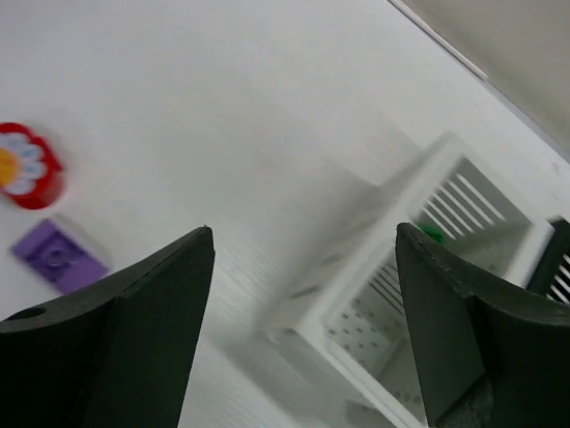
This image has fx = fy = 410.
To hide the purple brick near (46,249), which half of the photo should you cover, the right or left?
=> left
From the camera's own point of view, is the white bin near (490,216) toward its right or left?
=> right
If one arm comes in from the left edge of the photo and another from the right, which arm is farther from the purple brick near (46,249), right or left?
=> right
